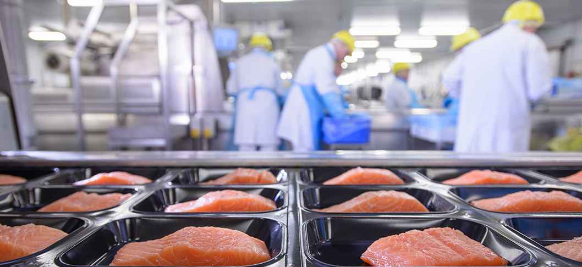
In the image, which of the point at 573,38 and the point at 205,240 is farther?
the point at 573,38

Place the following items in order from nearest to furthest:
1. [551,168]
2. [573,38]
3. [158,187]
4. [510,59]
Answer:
[158,187]
[551,168]
[510,59]
[573,38]

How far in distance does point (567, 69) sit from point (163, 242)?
11.2 metres

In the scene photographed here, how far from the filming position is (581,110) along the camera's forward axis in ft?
15.9

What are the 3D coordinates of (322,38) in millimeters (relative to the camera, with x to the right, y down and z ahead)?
(1184, -3577, 11140)

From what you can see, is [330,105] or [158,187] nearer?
[158,187]

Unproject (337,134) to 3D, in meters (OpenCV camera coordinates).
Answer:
(0.56, 0.02, 3.57)

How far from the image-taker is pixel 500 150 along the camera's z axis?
2.98 metres

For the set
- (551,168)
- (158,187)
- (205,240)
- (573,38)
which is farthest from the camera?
(573,38)

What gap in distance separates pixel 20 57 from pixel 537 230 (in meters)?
3.60

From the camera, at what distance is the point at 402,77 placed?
624 centimetres

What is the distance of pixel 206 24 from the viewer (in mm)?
4465

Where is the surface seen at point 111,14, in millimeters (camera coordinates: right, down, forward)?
(-4953, -3293, 8045)

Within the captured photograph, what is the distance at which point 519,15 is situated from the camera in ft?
9.48

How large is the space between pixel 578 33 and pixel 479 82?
823 cm

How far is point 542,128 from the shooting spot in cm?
453

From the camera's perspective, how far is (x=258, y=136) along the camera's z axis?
14.0 feet

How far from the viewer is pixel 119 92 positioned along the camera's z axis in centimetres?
401

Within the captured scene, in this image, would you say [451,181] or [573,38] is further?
[573,38]

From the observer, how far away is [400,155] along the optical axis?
5.04ft

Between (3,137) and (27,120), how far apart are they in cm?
180

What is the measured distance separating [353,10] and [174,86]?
5.22 meters

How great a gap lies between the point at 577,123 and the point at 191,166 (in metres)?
5.38
